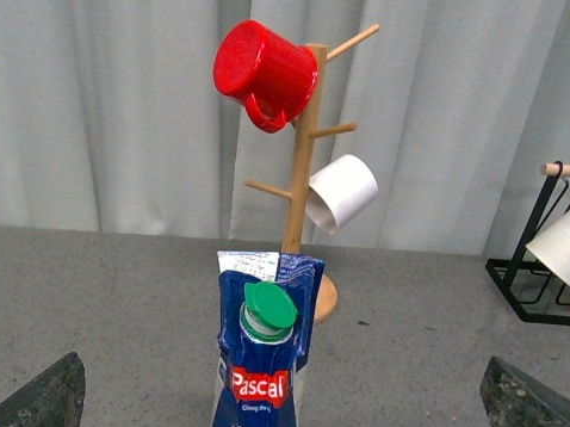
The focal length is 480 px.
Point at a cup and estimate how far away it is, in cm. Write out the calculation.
Pixel: (268, 73)
Edges: (217, 54), (307, 100)
Span in pixels = sqrt((307 - 217)**2 + (100 - 54)**2) = 101 px
Real span ~ 9.2 cm
Distance from the camera = focal length * real span / span in pixels = 480 * 9.2 / 101 = 43.7 cm
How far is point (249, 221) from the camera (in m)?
0.70
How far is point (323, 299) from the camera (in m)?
0.58
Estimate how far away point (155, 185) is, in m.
0.68
